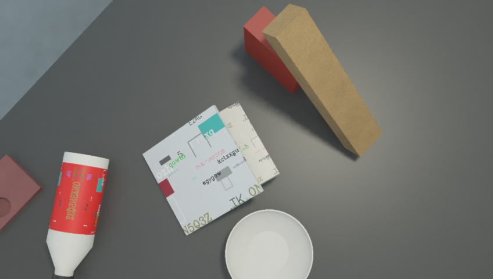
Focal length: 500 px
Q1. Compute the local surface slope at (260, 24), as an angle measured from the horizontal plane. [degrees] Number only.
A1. 0

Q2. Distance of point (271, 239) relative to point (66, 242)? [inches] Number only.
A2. 11.6

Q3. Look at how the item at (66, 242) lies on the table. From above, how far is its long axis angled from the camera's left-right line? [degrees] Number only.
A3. 81

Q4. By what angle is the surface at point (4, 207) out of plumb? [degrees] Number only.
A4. 90

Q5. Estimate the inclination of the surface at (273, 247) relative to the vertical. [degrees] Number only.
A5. 90

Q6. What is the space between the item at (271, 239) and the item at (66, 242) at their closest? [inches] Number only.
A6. 7.7

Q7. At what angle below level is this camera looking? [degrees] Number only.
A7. 82

